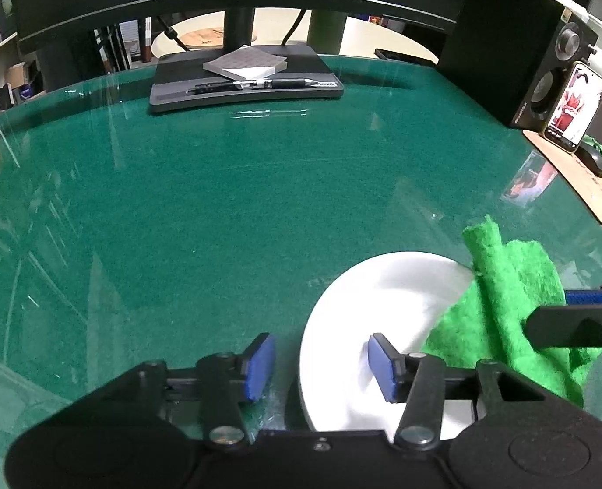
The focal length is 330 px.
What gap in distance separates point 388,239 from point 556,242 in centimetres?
19.6

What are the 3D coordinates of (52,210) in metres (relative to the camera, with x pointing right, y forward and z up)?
(-0.208, 0.213, 0.032)

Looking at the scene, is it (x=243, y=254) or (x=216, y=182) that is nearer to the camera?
(x=243, y=254)

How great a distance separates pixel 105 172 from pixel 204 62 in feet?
0.71

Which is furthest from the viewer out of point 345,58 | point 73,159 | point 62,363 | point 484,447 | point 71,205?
point 345,58

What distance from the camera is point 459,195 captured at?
0.900 feet

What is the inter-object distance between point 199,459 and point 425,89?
1.722 feet

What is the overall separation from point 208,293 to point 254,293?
0.03m

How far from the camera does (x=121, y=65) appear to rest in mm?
1951

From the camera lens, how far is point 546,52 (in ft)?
0.97

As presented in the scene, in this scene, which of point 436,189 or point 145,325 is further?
point 436,189

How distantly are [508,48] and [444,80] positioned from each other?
0.486ft

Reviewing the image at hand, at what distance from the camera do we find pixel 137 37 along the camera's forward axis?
2.25 meters

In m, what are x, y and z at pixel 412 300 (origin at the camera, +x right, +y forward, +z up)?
(0.055, 0.152, -0.027)

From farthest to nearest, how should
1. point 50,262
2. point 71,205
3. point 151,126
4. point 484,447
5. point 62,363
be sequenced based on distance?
point 151,126 → point 71,205 → point 50,262 → point 62,363 → point 484,447

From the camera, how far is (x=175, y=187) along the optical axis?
239 millimetres

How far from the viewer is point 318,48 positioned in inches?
23.01

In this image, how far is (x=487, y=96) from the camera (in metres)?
0.42

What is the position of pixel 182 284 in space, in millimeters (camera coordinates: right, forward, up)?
(-72, 187, -24)

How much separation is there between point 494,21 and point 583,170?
0.28 meters

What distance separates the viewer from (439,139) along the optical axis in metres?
0.34

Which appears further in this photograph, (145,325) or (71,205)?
(71,205)

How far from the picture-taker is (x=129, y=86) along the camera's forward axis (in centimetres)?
35.3
